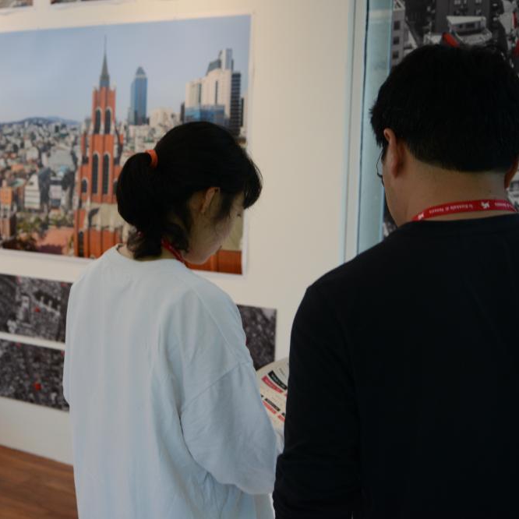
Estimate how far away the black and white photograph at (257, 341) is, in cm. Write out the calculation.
Opposite edges: (244, 305), (259, 369)
Real size ~ 29.5 cm
Size in the image = sqrt((259 - 244)**2 + (369 - 305)**2) = 66 px
Focal length ~ 840 px
Depth = focal length * real size / size in the image = 840 * 29.5 / 66 = 375.5 cm
